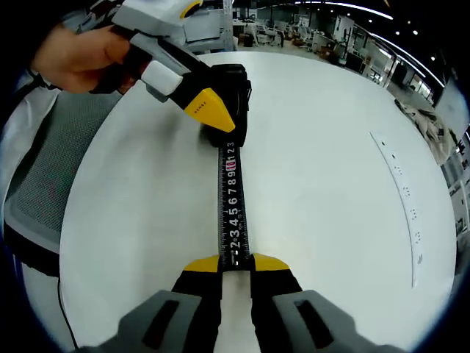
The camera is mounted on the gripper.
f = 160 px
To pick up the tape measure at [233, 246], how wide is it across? About 2.2 centimetres
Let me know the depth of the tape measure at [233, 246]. About 11.3 centimetres
